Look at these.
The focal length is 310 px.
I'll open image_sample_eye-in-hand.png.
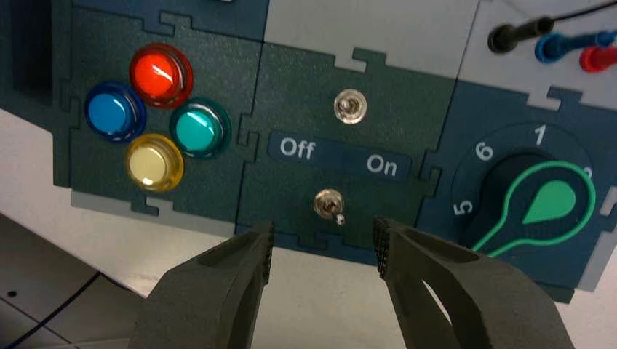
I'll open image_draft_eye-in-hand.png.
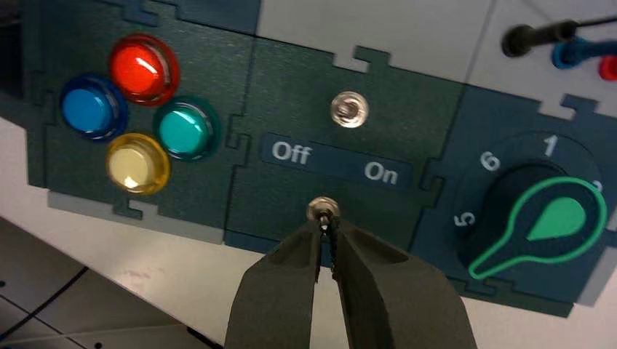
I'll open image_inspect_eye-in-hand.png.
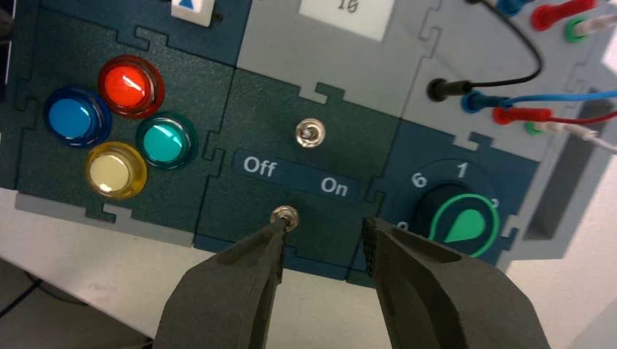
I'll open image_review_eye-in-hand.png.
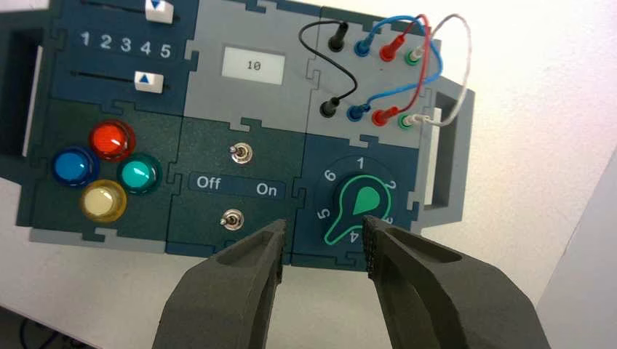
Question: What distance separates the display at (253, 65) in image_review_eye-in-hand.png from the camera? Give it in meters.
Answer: I'd estimate 0.25 m.

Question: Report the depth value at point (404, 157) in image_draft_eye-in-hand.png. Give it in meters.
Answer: Depth: 0.15 m.

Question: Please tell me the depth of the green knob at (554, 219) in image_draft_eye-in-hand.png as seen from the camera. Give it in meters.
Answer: 0.13 m.

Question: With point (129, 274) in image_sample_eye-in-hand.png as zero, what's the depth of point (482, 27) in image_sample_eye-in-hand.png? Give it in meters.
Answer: -0.14 m.

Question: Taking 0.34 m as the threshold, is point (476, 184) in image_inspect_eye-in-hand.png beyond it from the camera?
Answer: no

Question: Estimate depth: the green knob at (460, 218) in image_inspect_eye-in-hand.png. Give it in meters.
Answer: That's 0.17 m.

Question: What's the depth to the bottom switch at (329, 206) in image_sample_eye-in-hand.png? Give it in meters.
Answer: Roughly 0.17 m from the viewpoint.

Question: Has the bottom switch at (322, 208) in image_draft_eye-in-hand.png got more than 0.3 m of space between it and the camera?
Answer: no

